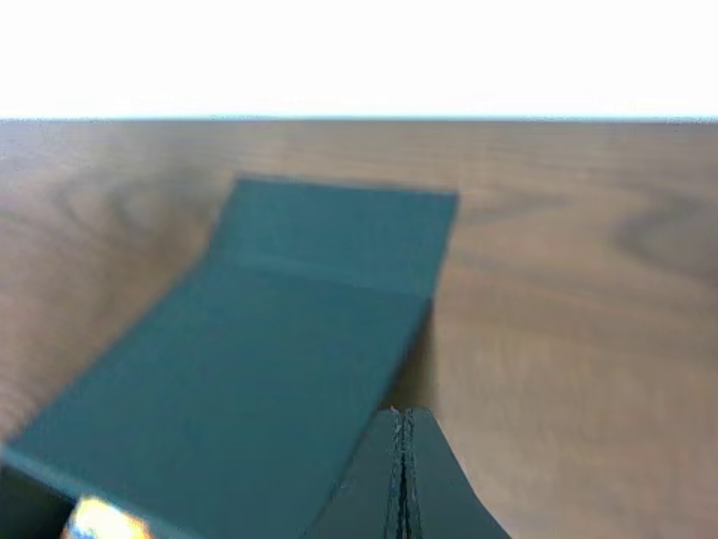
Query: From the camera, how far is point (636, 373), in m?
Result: I'd estimate 0.253 meters.
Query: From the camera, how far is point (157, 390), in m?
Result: I'd estimate 0.308 meters.
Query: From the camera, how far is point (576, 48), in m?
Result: I'd estimate 0.301 meters.
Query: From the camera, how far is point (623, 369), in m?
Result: I'd estimate 0.256 meters.
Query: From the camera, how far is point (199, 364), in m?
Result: I'd estimate 0.319 meters.
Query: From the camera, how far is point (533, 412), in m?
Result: I'd estimate 0.265 meters.
